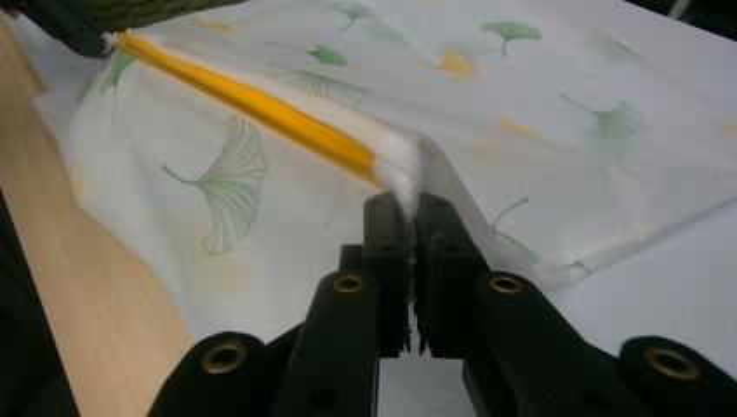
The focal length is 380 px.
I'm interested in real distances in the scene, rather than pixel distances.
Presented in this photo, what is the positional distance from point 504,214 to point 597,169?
0.080 meters

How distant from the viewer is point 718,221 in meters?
0.235

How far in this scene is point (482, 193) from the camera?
255mm

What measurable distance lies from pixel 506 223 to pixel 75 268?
11.54 inches

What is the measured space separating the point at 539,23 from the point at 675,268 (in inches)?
10.40

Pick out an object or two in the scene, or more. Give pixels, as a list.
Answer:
- zipper (261, 105)

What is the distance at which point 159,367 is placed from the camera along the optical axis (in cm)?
21.8

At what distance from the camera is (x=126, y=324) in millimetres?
235

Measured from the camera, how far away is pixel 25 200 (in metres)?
0.294

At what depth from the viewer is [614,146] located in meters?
0.273

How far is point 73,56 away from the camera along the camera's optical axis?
37.5cm

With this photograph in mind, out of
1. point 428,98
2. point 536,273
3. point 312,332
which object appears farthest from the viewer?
point 428,98

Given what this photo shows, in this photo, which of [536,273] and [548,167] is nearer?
[536,273]

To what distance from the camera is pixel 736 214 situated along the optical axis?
23.8cm

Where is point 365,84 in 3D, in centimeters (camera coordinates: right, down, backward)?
(-0.1, -10.8, -32.5)

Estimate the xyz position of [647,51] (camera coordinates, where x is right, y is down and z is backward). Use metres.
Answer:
(0.252, -0.142, -0.336)
